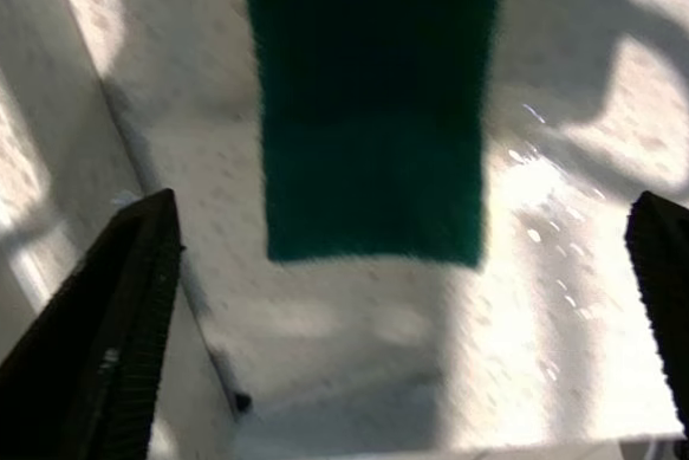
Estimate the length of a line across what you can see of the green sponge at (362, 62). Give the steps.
Physical size ~ 5.7 cm
Opposite edges: (255, 59), (486, 67)
Size in the image = sqrt((486 - 255)**2 + (67 - 59)**2) = 231 px
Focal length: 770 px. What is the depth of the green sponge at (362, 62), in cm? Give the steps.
Depth = focal length * physical size / size in the image = 770 * 5.7 / 231 = 19.0 cm
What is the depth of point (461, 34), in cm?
18.2
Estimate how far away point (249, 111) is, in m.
0.206
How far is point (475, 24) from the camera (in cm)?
18.0
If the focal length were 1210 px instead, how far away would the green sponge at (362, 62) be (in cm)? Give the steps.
Depth = focal length * physical size / size in the image = 1210 * 5.7 / 231 = 29.9 cm
